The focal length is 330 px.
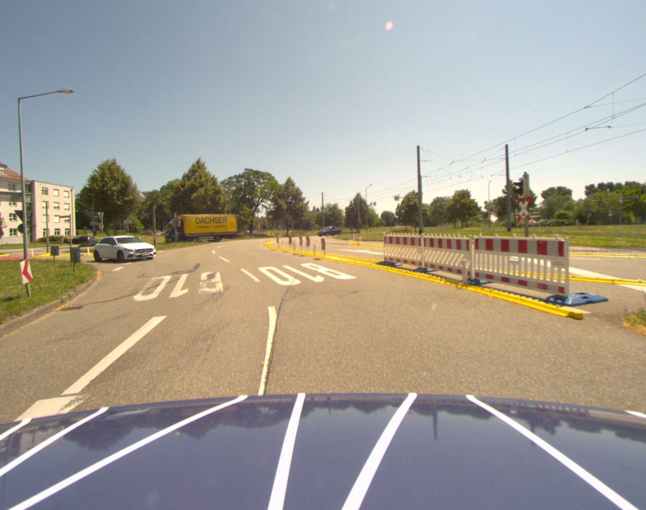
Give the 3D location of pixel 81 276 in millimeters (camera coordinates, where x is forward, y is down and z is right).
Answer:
(10884, 747, -8404)

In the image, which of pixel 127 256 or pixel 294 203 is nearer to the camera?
pixel 127 256

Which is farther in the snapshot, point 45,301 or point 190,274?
point 190,274

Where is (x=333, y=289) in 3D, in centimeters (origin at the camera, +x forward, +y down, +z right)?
(818, 83, 21)

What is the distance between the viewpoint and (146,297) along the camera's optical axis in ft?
27.0

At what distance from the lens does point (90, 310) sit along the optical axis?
7053 mm

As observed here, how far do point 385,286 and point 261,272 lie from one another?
4.98 meters

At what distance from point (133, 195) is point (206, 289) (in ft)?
138

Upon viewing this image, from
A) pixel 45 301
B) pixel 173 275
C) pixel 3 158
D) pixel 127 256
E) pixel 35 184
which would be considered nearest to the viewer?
pixel 45 301

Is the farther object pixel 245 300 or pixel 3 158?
pixel 3 158

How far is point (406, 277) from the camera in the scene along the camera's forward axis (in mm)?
9175

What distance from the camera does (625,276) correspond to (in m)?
8.55

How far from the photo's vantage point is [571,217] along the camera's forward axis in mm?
75685

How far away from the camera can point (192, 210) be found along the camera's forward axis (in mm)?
44372

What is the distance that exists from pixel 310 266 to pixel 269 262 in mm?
2776

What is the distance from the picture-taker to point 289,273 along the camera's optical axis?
1088cm

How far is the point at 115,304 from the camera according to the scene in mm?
7615

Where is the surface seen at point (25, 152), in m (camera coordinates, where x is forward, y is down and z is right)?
(17.10, -5.79, -16.93)

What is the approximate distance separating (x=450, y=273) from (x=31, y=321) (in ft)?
29.9

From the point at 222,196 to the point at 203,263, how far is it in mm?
33289

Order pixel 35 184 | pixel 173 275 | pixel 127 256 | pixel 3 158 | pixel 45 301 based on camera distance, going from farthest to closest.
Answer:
1. pixel 35 184
2. pixel 3 158
3. pixel 127 256
4. pixel 173 275
5. pixel 45 301

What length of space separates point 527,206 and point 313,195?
43444 mm

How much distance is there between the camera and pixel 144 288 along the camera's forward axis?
9382mm
